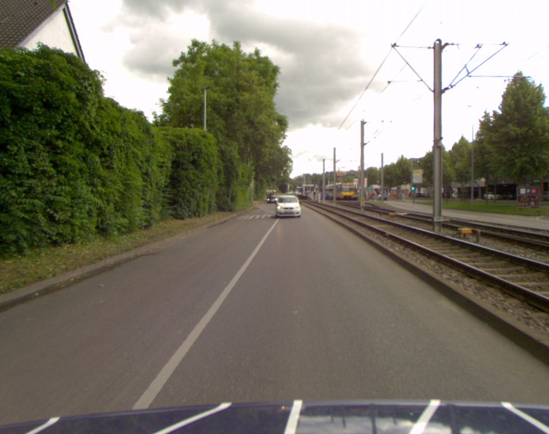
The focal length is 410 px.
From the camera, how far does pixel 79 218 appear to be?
33.4ft

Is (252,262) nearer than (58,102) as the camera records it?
No

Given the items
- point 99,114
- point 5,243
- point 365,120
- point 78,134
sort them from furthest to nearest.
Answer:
point 365,120, point 99,114, point 78,134, point 5,243

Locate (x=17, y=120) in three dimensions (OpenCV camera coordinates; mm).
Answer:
(-5048, -1922, 8280)

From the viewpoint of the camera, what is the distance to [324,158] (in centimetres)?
6818

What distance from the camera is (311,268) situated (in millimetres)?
8999

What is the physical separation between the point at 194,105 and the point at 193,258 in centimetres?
1899

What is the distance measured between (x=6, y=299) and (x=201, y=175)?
15.3 meters

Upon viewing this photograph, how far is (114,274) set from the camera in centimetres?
928

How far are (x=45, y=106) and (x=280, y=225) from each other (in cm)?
1417

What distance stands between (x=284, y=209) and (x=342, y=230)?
937 centimetres

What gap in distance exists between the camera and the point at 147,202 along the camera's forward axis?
14.8m

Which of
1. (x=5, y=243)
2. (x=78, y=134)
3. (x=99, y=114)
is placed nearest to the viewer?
(x=5, y=243)

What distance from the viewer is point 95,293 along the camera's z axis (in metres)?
7.52

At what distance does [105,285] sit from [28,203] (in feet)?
8.20

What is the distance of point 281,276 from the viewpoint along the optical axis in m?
8.39

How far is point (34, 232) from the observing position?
8.85m

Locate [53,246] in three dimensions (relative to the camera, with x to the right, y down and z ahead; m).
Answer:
(-5.26, 0.69, 10.14)

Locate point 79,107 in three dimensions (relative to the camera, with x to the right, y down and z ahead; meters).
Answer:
(-4.38, -2.49, 9.39)

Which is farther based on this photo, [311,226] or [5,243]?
[311,226]

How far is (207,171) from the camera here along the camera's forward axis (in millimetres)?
21939

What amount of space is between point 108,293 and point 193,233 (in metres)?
10.1

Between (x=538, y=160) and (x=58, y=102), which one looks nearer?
(x=58, y=102)
